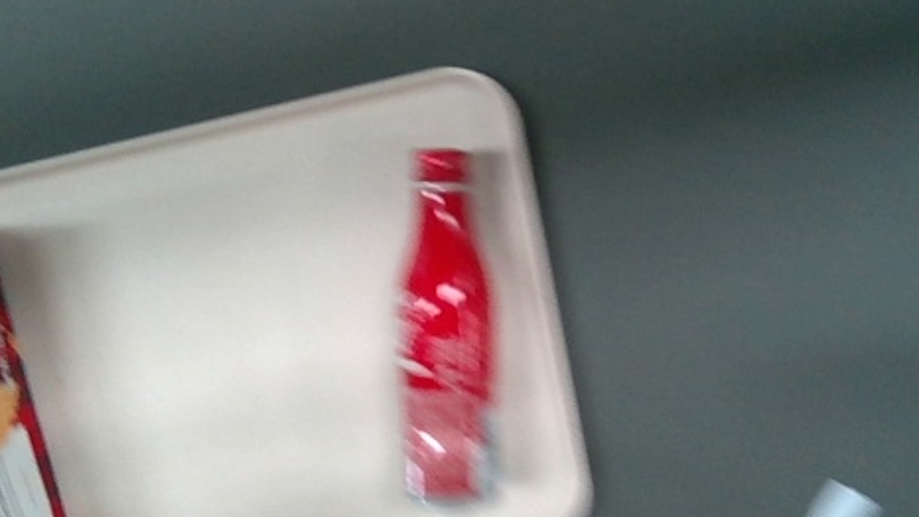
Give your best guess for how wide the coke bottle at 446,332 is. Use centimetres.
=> 4.8 cm
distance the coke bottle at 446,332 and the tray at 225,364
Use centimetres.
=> 14.9 cm
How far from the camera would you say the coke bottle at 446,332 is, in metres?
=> 0.398 m
